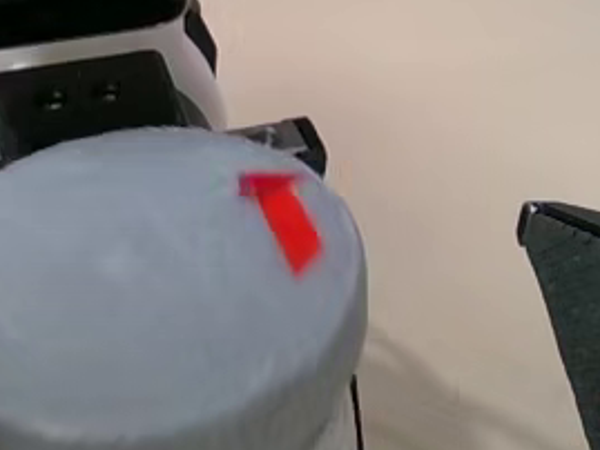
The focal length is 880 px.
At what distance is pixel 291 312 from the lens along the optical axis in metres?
0.087

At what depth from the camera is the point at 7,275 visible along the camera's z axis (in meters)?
0.090

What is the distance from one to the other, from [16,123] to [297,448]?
0.084 meters

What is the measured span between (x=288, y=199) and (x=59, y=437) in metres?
0.036

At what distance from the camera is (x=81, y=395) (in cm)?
7.9

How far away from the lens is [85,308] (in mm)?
86

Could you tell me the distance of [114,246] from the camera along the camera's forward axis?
0.300ft

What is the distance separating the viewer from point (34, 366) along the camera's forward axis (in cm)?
8.2

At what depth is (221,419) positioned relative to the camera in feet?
0.262

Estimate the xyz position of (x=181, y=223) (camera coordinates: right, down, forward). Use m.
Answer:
(-0.013, 0.000, 0.094)

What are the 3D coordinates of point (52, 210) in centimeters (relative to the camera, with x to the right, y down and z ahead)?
(-2.8, -0.2, 9.6)

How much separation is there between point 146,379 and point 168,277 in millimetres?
12

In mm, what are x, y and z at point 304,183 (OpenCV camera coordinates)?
(0, -5, 100)

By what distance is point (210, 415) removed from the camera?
0.079 m

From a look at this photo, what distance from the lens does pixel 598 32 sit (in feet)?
1.750
